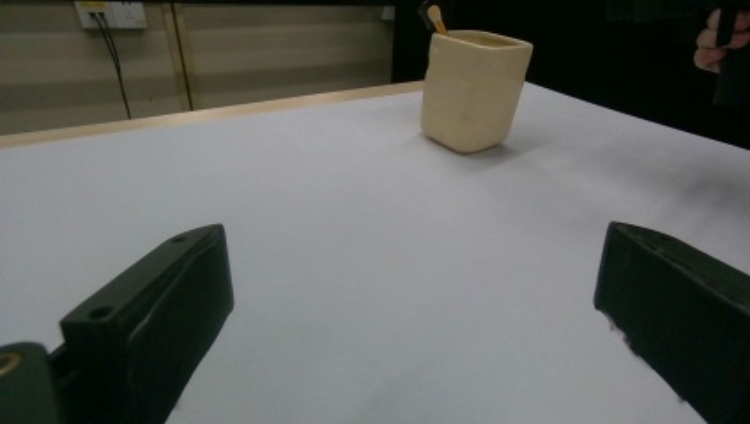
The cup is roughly 98 millimetres across.
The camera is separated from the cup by 366 millimetres.
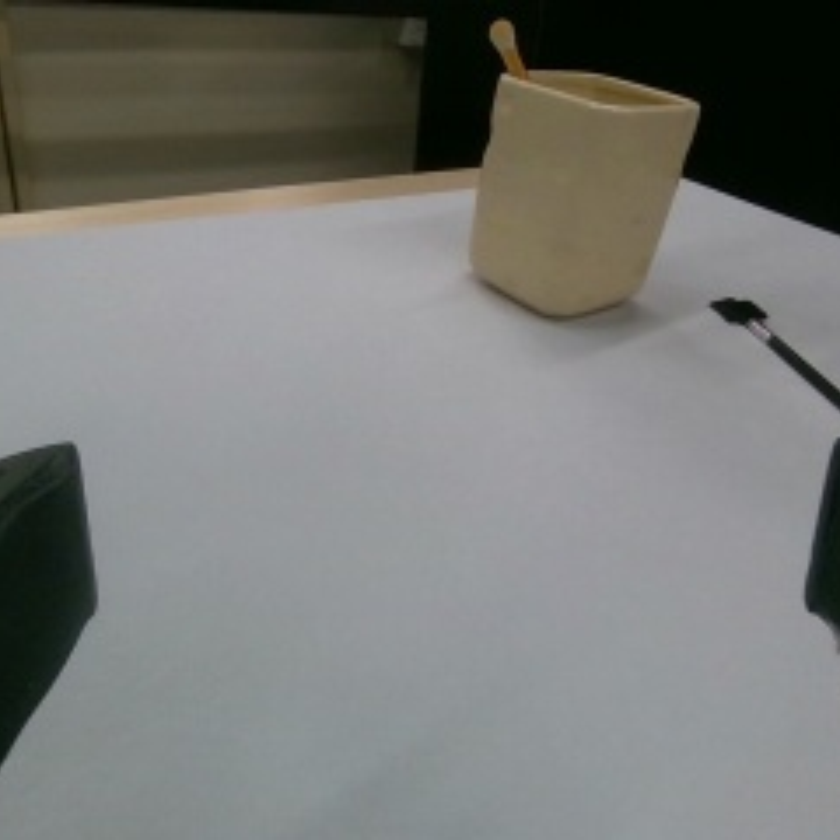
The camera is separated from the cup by 365 millimetres.
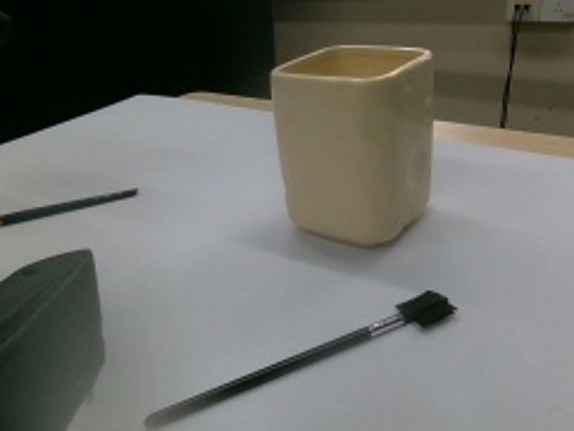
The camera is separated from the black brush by 253 millimetres.
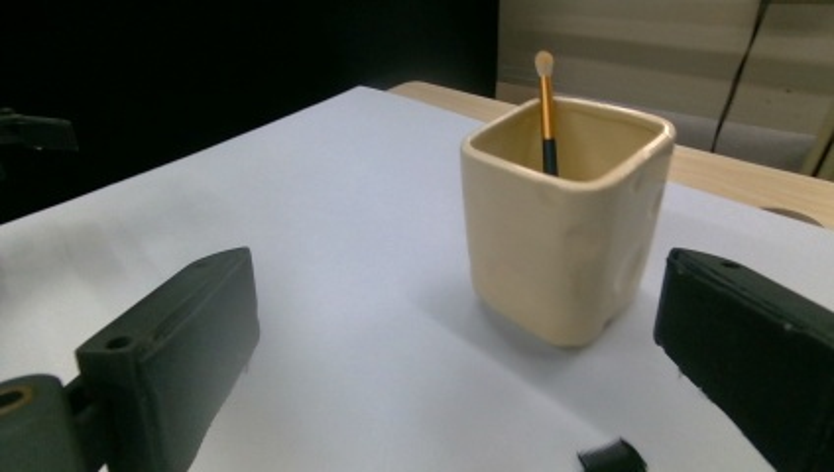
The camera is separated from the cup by 185 millimetres.
